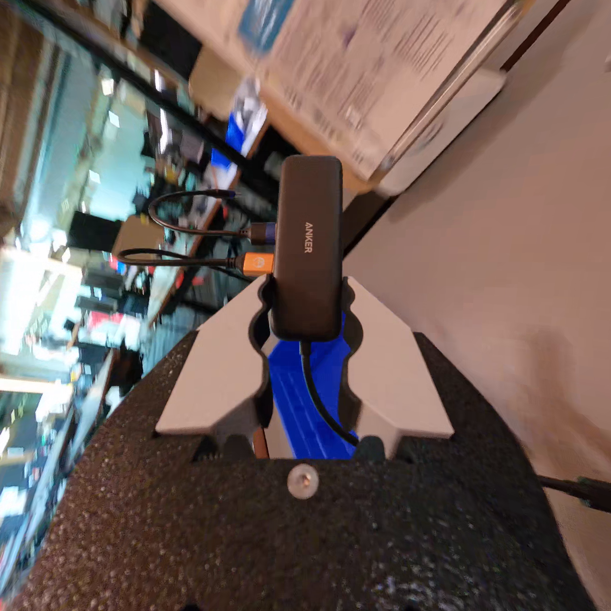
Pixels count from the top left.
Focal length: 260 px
Which of these two is further from the camera: the surface at (586, 217), the blue plug at (263, 233)? Answer: Between the surface at (586, 217) and the blue plug at (263, 233), the one lying at greater depth is the surface at (586, 217).
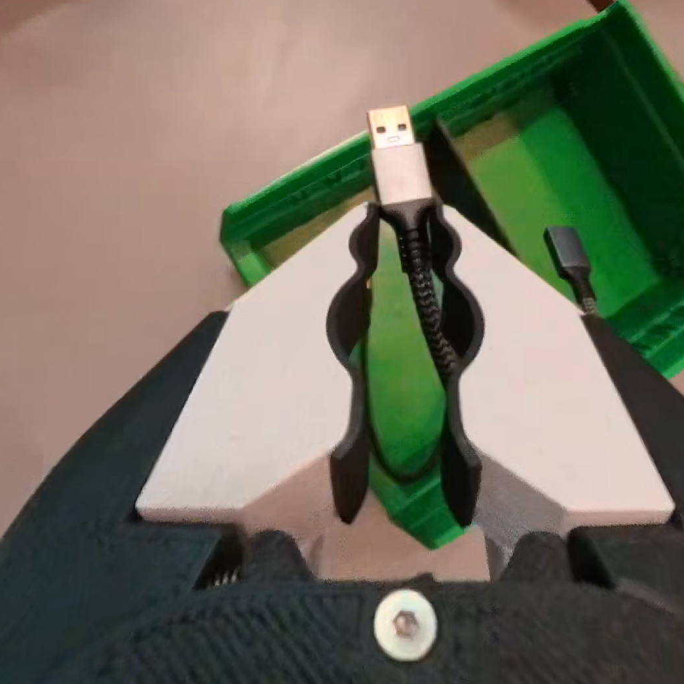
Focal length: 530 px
Which of these two is further from the camera: the green bin at (662, 118), the surface at (628, 610)? Answer: Between the green bin at (662, 118) and the surface at (628, 610), the one lying at greater depth is the green bin at (662, 118).
